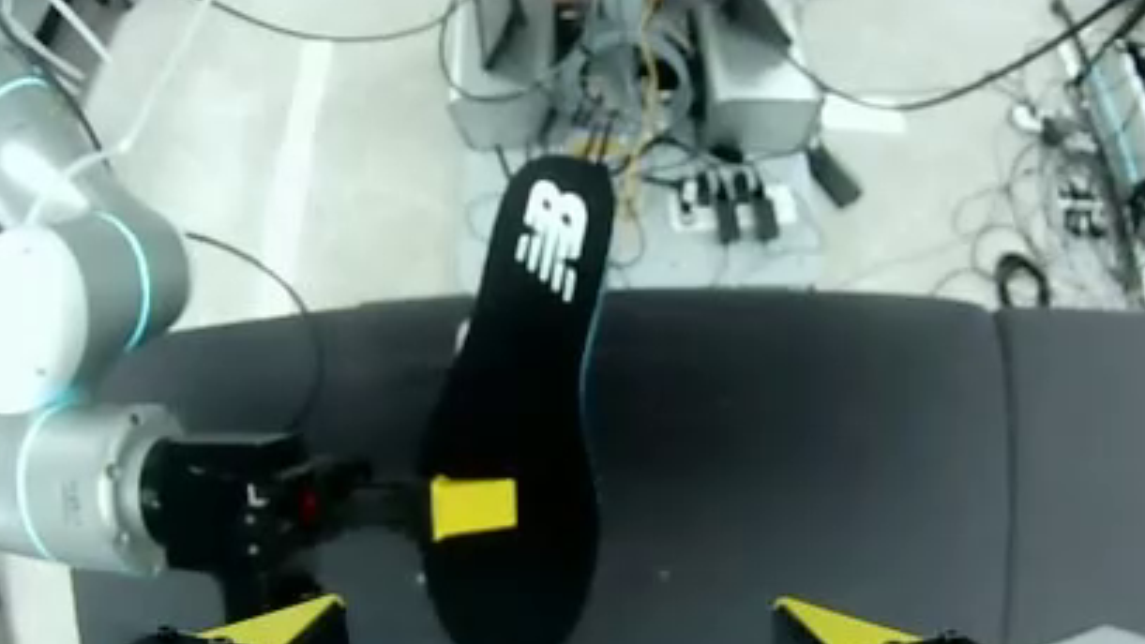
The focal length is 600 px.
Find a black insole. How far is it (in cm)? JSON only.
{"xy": [510, 591], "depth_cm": 27.5}
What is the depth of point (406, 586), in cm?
54.9
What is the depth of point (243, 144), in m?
1.586
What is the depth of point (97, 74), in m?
1.802
